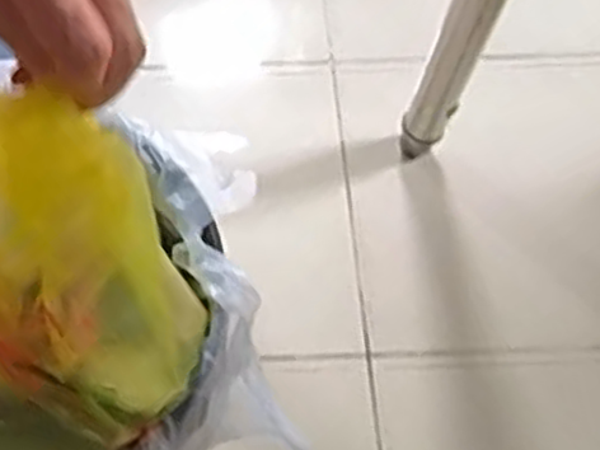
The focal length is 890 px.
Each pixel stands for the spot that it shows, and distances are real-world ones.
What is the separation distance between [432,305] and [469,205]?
0.108 m

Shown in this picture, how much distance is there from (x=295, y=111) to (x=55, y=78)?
57.2cm

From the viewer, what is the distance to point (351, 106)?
87.3 cm

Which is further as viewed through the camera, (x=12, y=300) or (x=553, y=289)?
(x=553, y=289)

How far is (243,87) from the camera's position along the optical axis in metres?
0.902

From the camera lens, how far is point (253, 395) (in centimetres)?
56.1

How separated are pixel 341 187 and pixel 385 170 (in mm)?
46

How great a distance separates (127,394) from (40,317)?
8.0 centimetres

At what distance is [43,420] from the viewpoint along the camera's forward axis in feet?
1.384

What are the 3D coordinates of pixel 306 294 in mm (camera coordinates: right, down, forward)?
(4, 61, 807)

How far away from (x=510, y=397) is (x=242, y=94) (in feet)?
1.243

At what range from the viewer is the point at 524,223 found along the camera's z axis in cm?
84.0

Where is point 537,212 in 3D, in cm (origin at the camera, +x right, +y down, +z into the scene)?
(21.3, -1.3, 84.9)

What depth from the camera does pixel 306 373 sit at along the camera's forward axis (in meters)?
0.777

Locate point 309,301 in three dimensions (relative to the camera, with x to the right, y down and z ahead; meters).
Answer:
(0.006, 0.067, 0.803)

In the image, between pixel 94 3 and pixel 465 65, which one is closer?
pixel 94 3

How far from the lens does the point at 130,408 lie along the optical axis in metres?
0.447

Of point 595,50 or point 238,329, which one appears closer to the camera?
point 238,329

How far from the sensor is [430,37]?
37.55 inches

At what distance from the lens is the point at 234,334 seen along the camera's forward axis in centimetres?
52.7

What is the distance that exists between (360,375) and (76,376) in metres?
0.392

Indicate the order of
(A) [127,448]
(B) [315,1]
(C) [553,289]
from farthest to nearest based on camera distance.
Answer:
1. (B) [315,1]
2. (C) [553,289]
3. (A) [127,448]

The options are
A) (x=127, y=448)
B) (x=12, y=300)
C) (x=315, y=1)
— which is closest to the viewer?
(x=12, y=300)
